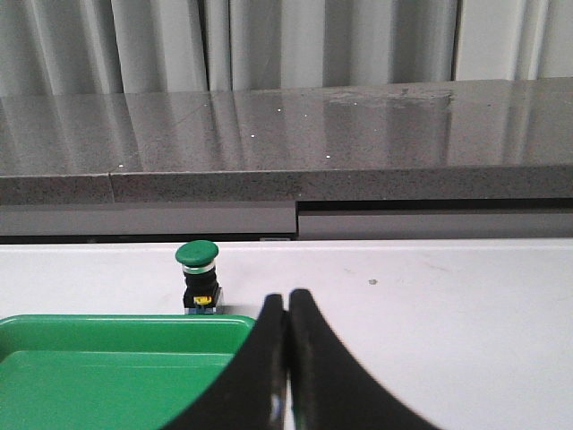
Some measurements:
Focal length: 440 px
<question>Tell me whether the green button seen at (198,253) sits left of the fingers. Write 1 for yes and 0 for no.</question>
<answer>1</answer>
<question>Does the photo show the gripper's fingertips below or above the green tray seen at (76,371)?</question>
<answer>The gripper's fingertips appear above the green tray seen at (76,371) in the photo.</answer>
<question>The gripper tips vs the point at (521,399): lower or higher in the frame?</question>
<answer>The gripper tips are higher in the frame.</answer>
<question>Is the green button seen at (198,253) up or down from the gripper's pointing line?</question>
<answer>In the gripper frame, pointing straight at the green button seen at (198,253) requires the gripper to move down.</answer>
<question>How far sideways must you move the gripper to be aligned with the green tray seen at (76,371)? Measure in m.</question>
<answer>Compared with the fingertips, the green tray seen at (76,371) sits off to the side by 0.178 m left.</answer>
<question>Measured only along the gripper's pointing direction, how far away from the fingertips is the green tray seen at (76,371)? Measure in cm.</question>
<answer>The green tray seen at (76,371) lies ahead of the gripper tips, along the gripper axis, by 20.0 cm.</answer>
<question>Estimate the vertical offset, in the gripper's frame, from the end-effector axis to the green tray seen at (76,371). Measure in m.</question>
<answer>The TCP, moving up or down in the gripper's own frame to center on the green tray seen at (76,371), needs to go 0.190 m down.</answer>
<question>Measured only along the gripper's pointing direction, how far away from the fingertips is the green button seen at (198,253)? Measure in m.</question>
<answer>The forward distance from the fingertips along the gripper's pointing direction to the green button seen at (198,253) is 0.255 m.</answer>
